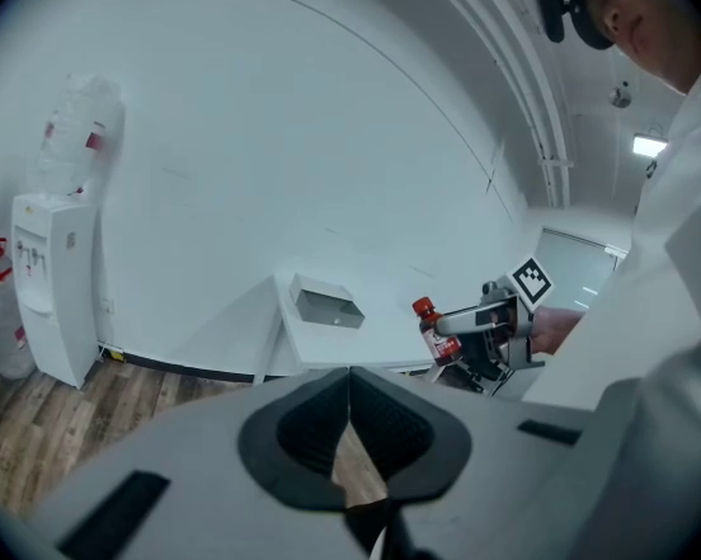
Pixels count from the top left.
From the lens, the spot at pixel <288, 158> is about 0.73 metres away.
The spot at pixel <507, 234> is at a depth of 1.93 metres.
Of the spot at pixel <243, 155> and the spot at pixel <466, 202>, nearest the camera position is the spot at pixel <243, 155>.
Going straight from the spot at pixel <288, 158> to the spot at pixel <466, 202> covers 1.38 metres.
